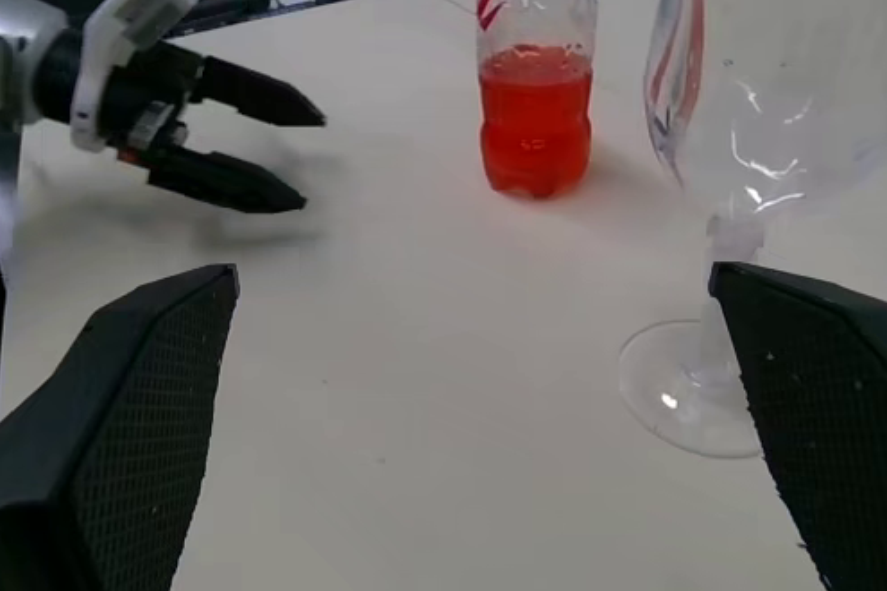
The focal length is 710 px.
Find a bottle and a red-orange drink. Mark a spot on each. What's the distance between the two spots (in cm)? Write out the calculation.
Bottle: at (534, 2), depth: about 32.6 cm
Red-orange drink: at (534, 88), depth: about 34.6 cm
Difference across the image: about 3.6 cm
Depth difference = 34.6 - 32.6 = 2.0 cm
Distance = sqrt(difference across the image^2 + depth difference^2) = sqrt(3.6^2 + 2.0^2) = 4.1 cm
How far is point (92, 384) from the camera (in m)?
0.066
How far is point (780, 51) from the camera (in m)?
0.166
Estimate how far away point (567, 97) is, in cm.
35.1
